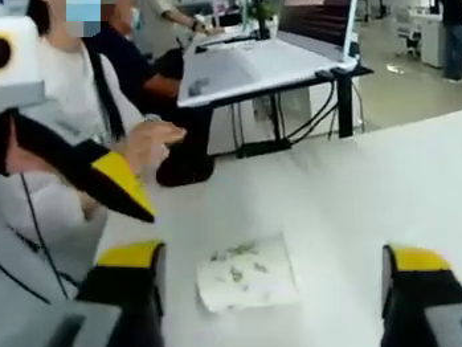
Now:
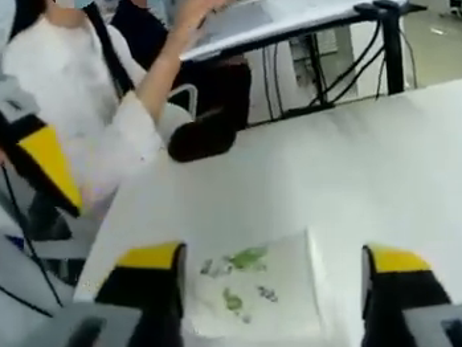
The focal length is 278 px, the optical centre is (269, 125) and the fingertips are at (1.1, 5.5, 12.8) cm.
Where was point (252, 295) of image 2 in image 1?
[250, 270]
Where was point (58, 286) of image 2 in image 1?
[66, 283]
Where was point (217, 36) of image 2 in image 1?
[207, 87]
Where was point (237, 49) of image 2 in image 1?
[222, 100]
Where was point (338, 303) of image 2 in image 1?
[305, 287]
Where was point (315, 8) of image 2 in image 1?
[281, 68]
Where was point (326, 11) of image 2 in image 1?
[291, 74]
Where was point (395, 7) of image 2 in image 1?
[347, 73]
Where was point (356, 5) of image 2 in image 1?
[316, 72]
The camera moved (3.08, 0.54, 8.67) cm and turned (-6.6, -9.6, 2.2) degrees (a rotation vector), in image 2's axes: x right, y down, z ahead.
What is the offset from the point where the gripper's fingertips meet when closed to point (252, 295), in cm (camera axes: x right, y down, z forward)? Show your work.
Match in image 1: (250, 270)
Lens distortion: noticeable, but triangulation still works here
Corrected for the turn = (250, 270) rotated by (6.6, 9.6, -2.2) degrees = (301, 232)
Disparity in y = 232 - 295 = -63 px
Pixels from centre = 232 - 125 = 107 px
Depth = (focal length * move down - pixels from centre * move ahead) / disparity = (278 * 0.54 - 107 * 8.67) / (-63) = (150.12 - 927.69) / (-63) = -777.57 / (-63) = 12.3 cm
Right of the camera ≈ -0.9 cm
Down from the camera ≈ 8.7 cm
From the fingertips = (right, down, depth) - fingertips = (-0.9, 8.7, 12.3) - (1.1, 5.5, 12.8) = (-2.0, 3.2, -0.5) cm
Between the fingers? no
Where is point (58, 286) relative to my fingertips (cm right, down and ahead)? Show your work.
Match in image 1: (66, 283)
Lens distortion: too large to triangulate
Depth by eye ≈ 18.7 cm
Right of the camera ≈ -21.7 cm
Down from the camera ≈ 16.7 cm
From the fingertips = (right, down, depth) - fingertips = (-21.7, 16.7, 18.7) - (1.1, 5.5, 12.8) = (-22.8, 11.2, 5.9) cm
Between the fingers? no
